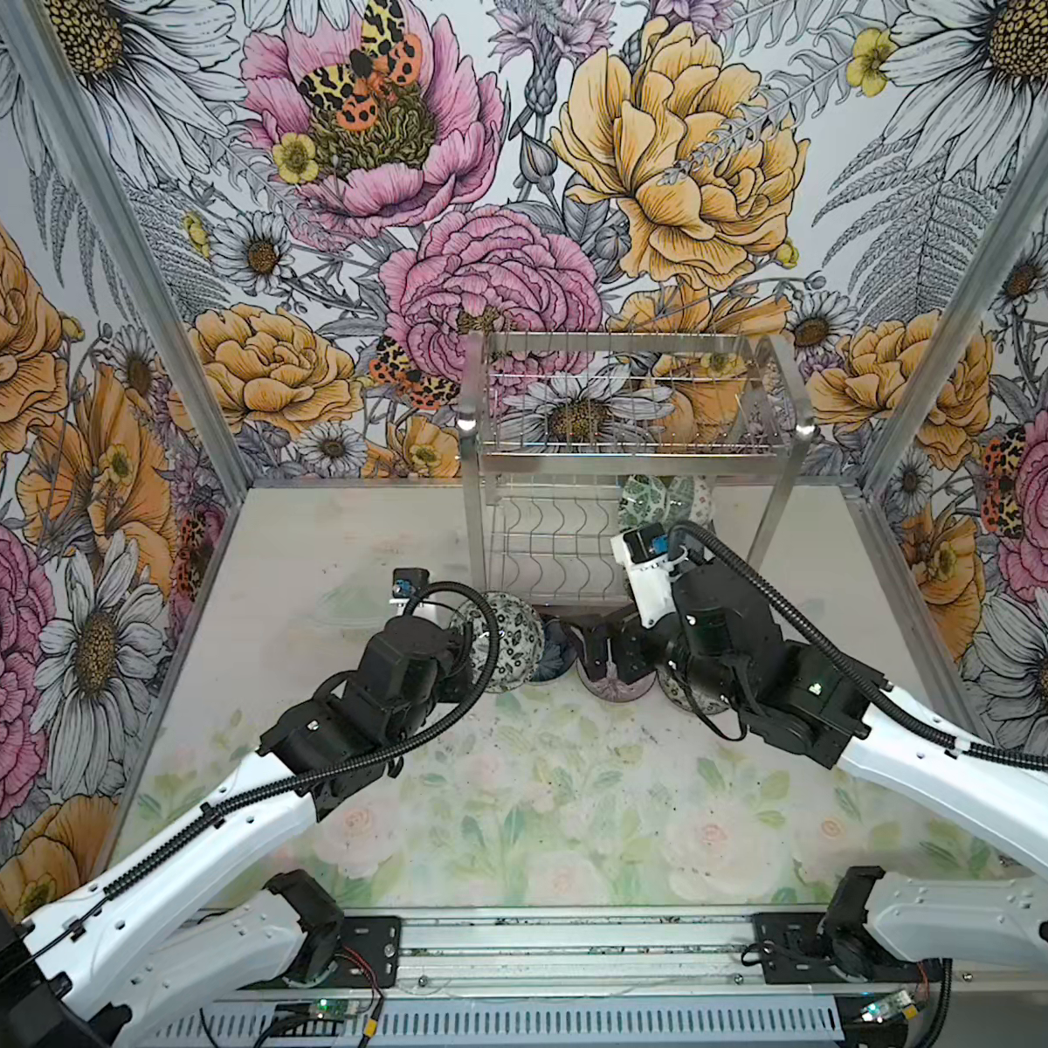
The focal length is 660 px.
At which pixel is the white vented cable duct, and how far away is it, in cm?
(772, 1021), 71.9 cm
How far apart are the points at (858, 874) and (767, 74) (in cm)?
90.9
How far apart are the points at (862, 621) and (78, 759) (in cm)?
112.2
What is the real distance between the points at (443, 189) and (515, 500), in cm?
48.8
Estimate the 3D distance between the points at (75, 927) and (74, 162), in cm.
84.2
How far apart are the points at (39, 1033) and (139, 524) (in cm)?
70.7
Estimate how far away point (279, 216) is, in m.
0.896
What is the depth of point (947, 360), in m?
1.046
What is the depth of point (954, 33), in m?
0.756
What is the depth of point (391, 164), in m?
0.850
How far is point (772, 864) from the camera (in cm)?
82.1
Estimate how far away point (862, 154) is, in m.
0.851
